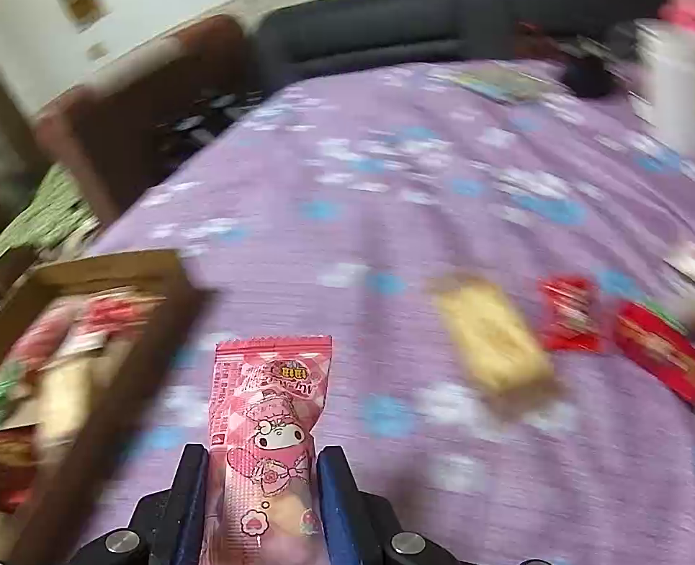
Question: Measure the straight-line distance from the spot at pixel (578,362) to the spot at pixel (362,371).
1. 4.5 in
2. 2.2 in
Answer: 1.

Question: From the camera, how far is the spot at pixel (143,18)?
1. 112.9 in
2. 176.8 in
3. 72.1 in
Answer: 3.

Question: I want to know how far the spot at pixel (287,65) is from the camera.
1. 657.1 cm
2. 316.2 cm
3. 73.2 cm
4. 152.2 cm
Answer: 4.

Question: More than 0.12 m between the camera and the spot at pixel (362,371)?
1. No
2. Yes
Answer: 2.

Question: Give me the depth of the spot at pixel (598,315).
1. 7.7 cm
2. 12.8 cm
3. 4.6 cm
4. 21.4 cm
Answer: 4.

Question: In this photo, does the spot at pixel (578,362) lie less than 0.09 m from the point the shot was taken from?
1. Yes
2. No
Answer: 2.

